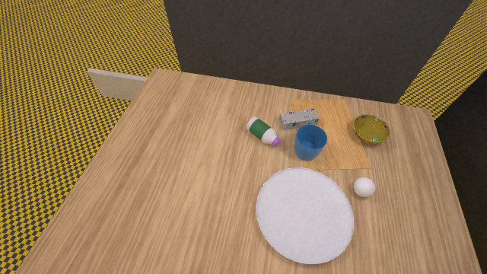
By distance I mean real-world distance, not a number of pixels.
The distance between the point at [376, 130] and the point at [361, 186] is 26.0 centimeters.
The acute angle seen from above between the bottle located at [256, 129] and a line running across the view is 45 degrees.
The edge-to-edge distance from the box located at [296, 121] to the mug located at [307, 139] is 2.0 centimeters.
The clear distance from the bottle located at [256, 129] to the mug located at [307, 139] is 4.4 centimeters.
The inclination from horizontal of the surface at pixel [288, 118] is 0 degrees.
